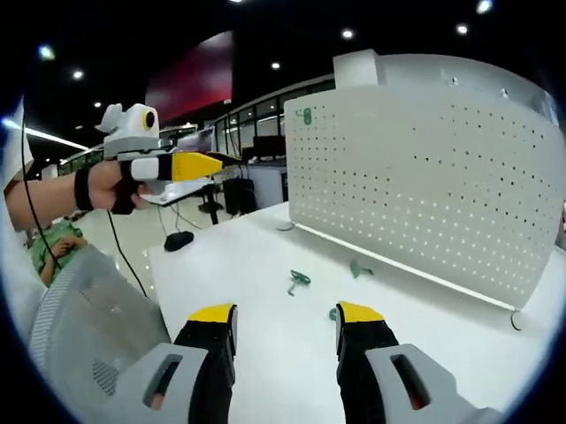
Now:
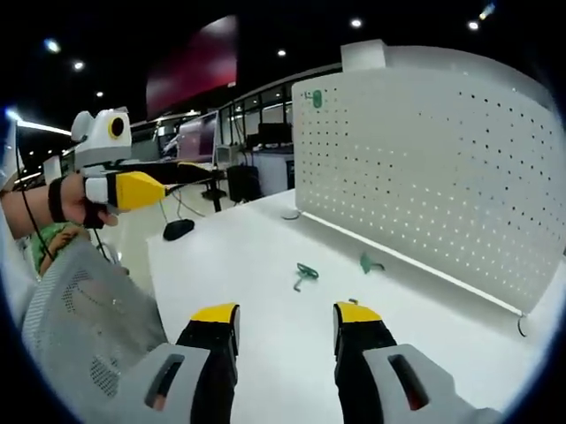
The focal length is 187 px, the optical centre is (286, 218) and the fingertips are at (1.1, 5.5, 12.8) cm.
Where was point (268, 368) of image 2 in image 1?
[264, 367]
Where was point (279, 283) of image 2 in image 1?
[273, 289]
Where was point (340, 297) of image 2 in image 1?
[337, 299]
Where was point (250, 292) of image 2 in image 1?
[247, 297]
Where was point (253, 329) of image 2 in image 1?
[250, 330]
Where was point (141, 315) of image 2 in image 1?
[143, 322]
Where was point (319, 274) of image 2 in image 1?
[310, 280]
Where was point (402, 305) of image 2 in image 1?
[390, 306]
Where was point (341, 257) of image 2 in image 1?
[332, 264]
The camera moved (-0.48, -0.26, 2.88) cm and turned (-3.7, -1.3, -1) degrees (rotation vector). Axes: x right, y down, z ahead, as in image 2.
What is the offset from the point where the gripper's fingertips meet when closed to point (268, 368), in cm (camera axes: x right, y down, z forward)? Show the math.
Match in image 1: (264, 367)
Lens distortion: too large to triangulate
Depth ≈ 16.4 cm
Right of the camera ≈ -2.1 cm
Down from the camera ≈ 17.5 cm
Offset = (right, down, depth) - fingertips = (-2.1, 17.5, 16.4) - (1.1, 5.5, 12.8) = (-3.2, 12.0, 3.6) cm
If I closed now, would that point be between the fingertips? no
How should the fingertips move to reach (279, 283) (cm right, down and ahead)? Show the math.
Match in image 1: (273, 289)
Lens distortion: small
Without the rotation = (273, 289) rotated by (3.7, 1.3, 1) degrees = (276, 275)
Shift in y = 275 - 283 = -8 px, too small to triangulate
Depth ≈ 29.8 cm
Right of the camera ≈ -1.2 cm
Down from the camera ≈ 10.9 cm
Offset = (right, down, depth) - fingertips = (-1.2, 10.9, 29.8) - (1.1, 5.5, 12.8) = (-2.3, 5.4, 17.0) cm
If I closed now, would that point be between the fingertips? no
